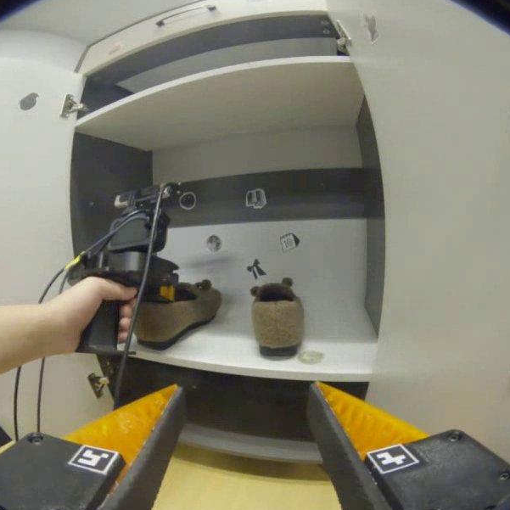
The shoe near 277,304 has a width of 2.6 inches.
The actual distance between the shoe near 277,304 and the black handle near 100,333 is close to 8.8 inches.
